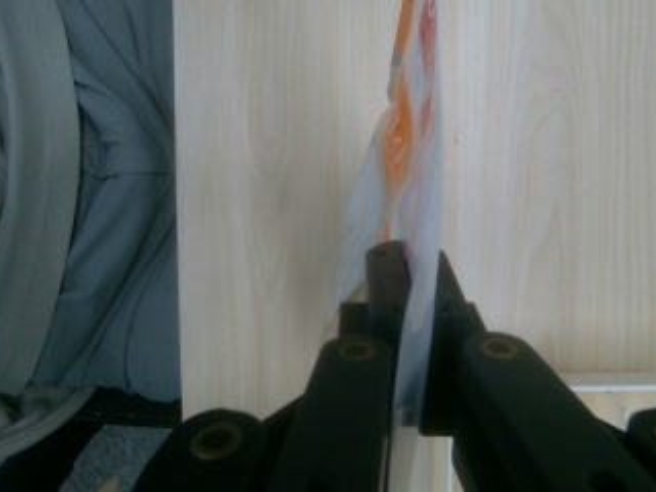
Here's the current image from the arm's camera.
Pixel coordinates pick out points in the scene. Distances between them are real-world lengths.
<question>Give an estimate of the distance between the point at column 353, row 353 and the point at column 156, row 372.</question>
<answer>around 34.8 centimeters</answer>
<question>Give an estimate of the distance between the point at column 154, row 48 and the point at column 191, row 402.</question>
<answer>around 26.3 centimeters</answer>
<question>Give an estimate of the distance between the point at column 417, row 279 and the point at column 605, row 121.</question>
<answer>around 28.1 centimeters</answer>
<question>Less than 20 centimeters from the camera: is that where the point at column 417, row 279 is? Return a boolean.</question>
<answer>true</answer>
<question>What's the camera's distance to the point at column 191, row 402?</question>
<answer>around 31.2 centimeters</answer>
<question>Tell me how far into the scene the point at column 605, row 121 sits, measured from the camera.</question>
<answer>around 29.0 centimeters</answer>
